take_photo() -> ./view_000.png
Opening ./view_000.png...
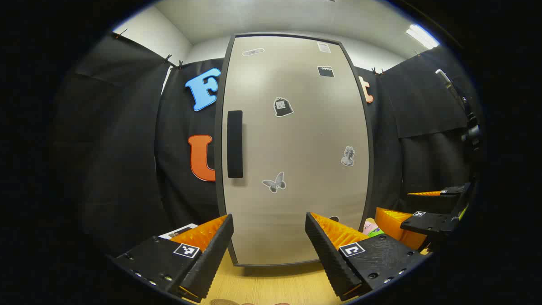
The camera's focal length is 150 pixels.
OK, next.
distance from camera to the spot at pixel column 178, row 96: 777 mm
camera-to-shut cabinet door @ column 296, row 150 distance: 301 mm
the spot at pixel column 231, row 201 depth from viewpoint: 290 mm
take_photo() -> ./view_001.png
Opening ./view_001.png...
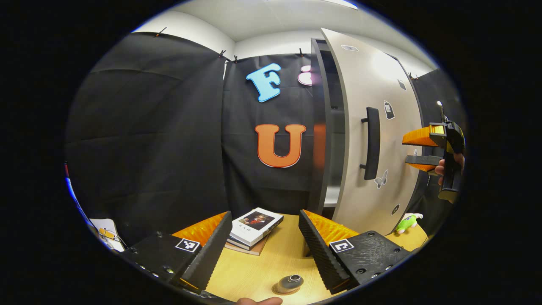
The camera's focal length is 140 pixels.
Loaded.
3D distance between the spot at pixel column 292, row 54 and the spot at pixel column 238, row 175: 1151 mm
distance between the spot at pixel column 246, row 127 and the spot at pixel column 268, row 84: 393 mm
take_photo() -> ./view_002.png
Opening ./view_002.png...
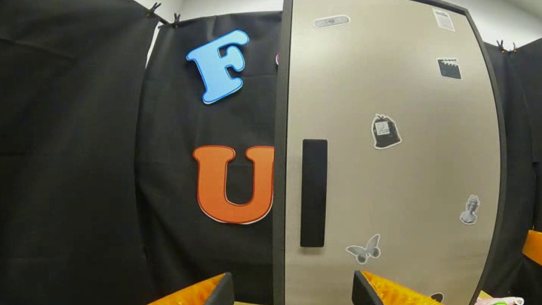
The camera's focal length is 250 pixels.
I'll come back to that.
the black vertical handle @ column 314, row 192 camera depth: 291 mm
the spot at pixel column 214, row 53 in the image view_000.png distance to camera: 876 mm
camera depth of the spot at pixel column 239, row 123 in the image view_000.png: 268 mm
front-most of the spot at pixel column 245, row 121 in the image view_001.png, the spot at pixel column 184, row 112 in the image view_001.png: the spot at pixel column 184, row 112 in the image view_001.png
